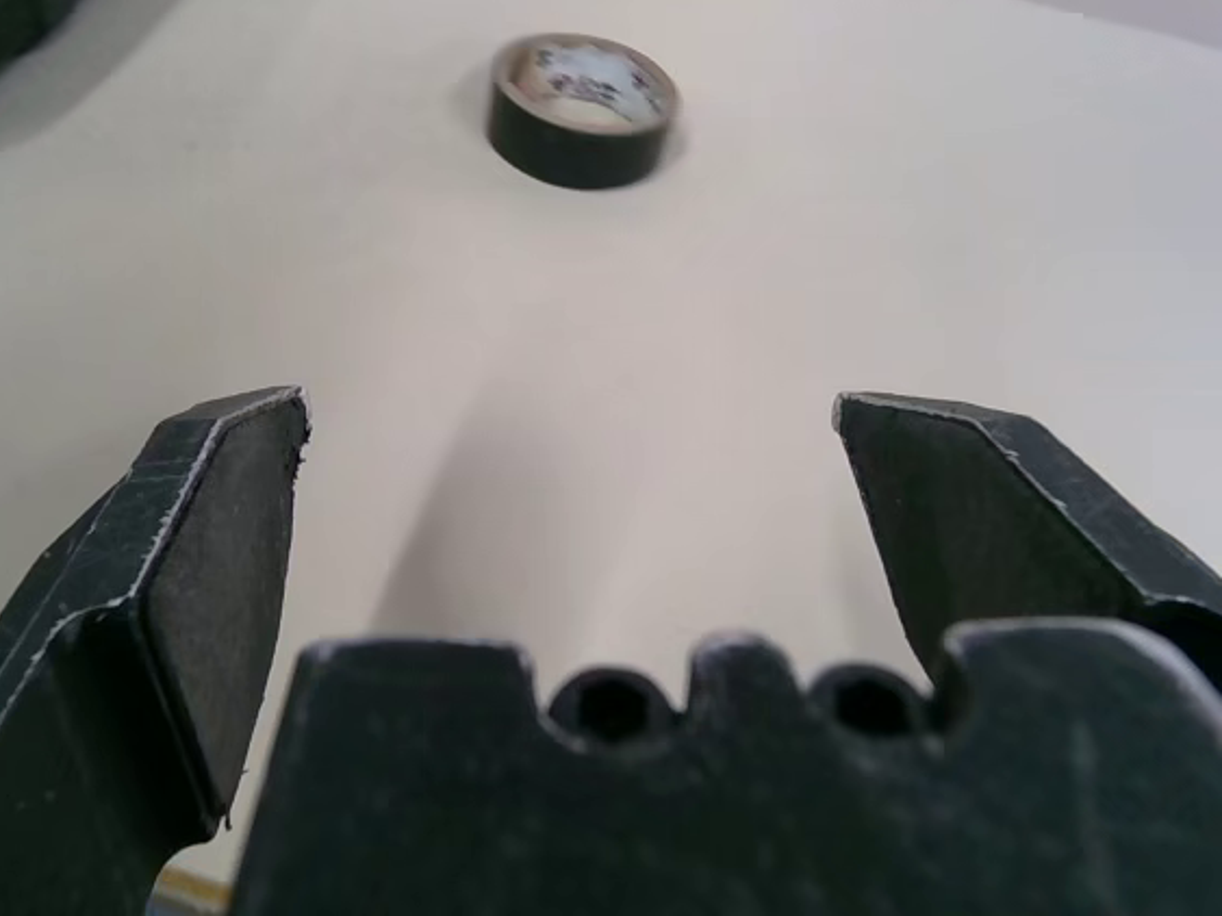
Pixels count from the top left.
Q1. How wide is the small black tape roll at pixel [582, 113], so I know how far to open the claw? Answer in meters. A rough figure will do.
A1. 0.05m

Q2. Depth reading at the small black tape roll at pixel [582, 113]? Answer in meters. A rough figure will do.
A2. 0.23m

